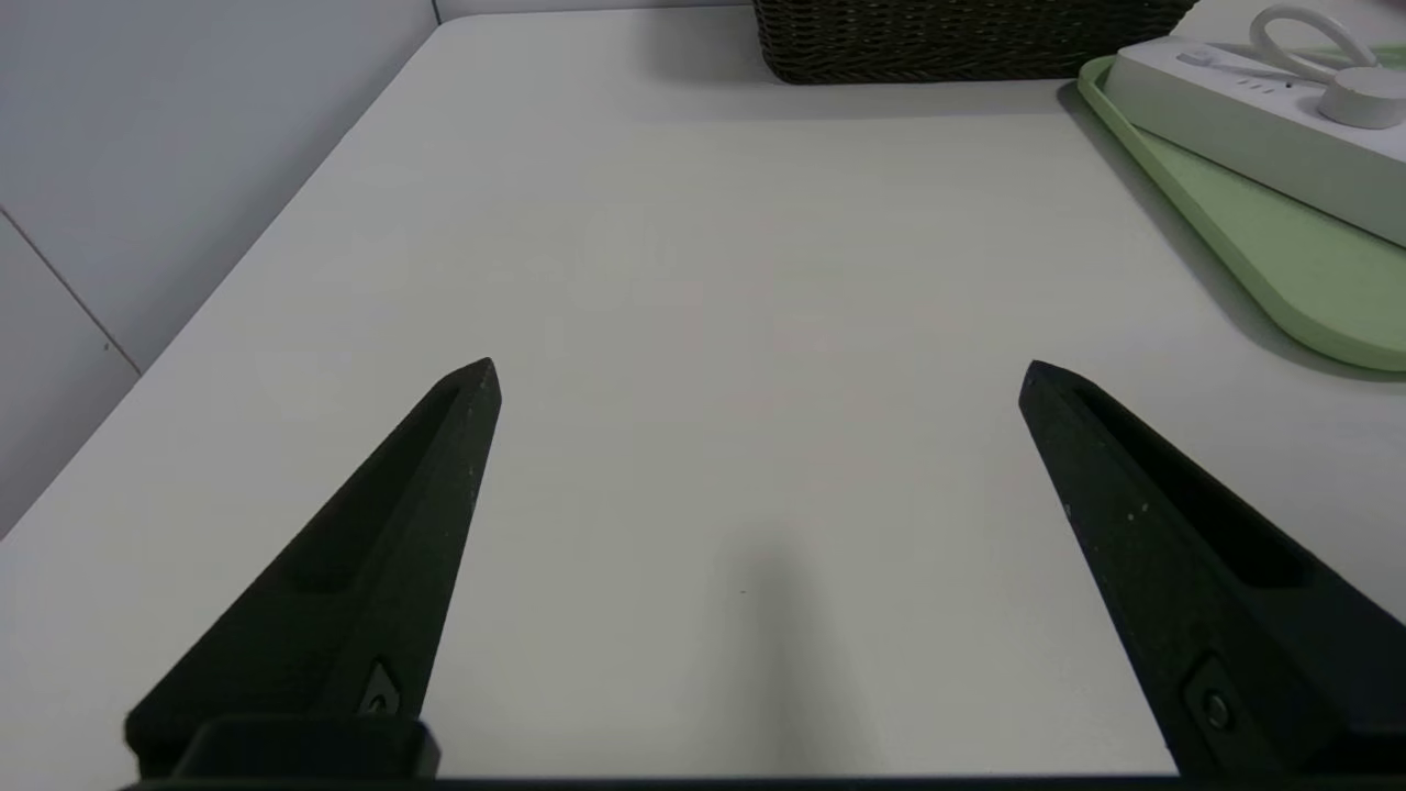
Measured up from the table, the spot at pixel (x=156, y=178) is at 4 cm.
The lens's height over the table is 18 cm.
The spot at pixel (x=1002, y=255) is 0 cm above the table.
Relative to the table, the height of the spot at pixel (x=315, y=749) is 12 cm.
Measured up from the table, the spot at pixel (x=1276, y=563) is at 11 cm.
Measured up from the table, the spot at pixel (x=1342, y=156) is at 3 cm.
